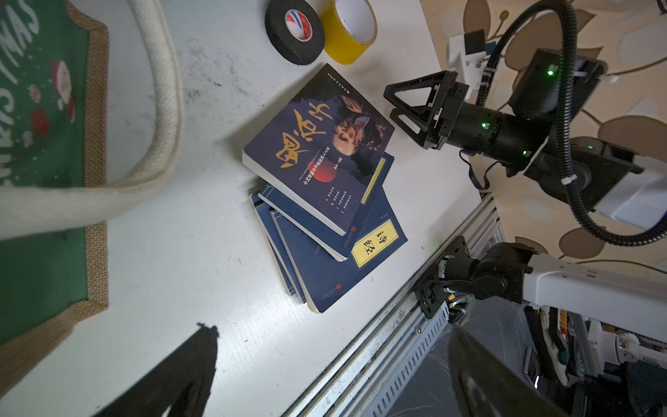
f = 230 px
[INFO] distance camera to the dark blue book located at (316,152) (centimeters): 29.6
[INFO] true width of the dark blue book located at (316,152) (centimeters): 14.6
